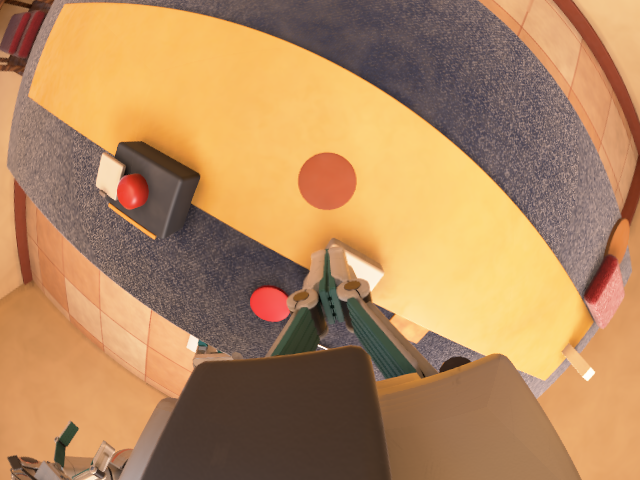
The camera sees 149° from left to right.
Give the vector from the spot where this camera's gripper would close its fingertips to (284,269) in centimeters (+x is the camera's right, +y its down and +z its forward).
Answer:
(-6.4, 2.4, 21.2)

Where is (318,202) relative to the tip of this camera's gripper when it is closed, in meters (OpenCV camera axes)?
(-0.010, -0.074, 0.166)

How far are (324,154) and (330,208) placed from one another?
75mm

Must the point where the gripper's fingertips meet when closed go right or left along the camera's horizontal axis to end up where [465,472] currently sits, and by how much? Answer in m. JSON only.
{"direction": "right", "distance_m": 0.016}

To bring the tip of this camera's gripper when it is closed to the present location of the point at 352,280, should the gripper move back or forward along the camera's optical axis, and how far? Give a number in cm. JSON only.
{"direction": "back", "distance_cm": 4.4}

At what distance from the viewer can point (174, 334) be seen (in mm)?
1463

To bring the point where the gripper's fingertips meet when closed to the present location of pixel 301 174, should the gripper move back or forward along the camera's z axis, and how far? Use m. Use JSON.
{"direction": "forward", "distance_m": 0.153}

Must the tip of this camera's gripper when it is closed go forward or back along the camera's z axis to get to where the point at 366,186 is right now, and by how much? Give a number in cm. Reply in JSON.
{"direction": "forward", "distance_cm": 15.9}

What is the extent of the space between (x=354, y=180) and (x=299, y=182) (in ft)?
0.245

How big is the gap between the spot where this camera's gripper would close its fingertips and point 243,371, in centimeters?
13.9

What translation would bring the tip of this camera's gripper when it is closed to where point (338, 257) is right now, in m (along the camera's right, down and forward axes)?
(0.004, -0.011, -0.010)

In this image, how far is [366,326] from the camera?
0.094m

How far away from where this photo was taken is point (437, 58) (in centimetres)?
26.5

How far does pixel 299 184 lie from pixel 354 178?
0.075m

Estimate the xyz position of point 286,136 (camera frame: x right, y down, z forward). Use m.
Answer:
(-0.045, -0.139, 0.309)

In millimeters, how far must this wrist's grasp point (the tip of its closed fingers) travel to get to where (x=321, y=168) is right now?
191

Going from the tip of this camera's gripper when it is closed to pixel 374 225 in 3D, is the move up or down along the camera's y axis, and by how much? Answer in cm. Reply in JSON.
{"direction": "up", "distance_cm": 4.3}

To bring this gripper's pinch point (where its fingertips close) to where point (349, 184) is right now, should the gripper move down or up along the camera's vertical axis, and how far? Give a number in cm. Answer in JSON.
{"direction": "up", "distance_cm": 9.8}

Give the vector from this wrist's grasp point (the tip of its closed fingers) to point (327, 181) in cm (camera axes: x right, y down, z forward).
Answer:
(0.2, -10.1, 15.6)

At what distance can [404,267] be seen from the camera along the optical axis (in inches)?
14.56
